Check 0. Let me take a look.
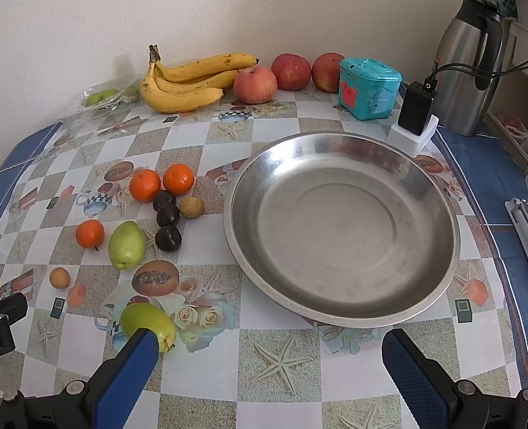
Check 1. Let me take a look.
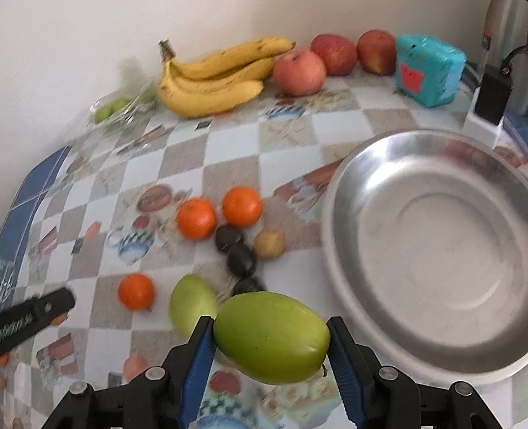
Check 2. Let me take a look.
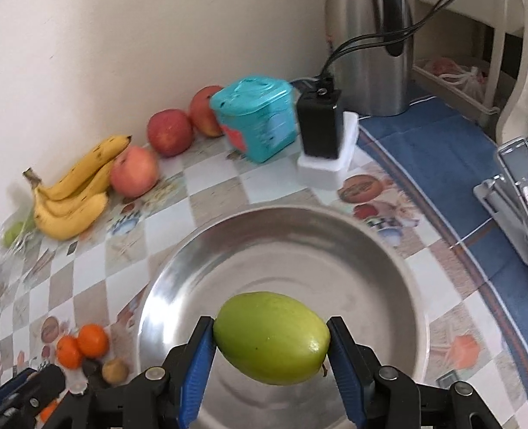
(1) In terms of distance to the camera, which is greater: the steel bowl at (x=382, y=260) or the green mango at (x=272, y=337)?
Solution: That would be the steel bowl.
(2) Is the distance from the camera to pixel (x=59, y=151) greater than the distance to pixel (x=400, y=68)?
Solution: Yes
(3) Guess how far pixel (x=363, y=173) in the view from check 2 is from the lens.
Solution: 285 millimeters, roughly.
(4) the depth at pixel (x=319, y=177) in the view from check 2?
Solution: 274 millimeters or so.
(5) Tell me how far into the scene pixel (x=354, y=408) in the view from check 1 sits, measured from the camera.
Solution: Its depth is about 61 millimeters.
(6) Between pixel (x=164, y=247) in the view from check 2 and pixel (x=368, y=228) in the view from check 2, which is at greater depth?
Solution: Pixel (x=164, y=247) in the view from check 2 sits farther back.
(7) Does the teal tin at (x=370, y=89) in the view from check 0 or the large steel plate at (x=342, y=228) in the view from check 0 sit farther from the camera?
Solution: The teal tin is further away.
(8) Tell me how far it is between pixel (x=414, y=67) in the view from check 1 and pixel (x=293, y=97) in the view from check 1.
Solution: I get 175 millimeters.
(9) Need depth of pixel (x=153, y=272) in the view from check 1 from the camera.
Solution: I'd estimate 243 millimeters.
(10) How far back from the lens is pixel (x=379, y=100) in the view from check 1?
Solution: The camera is 314 millimeters from pixel (x=379, y=100) in the view from check 1.
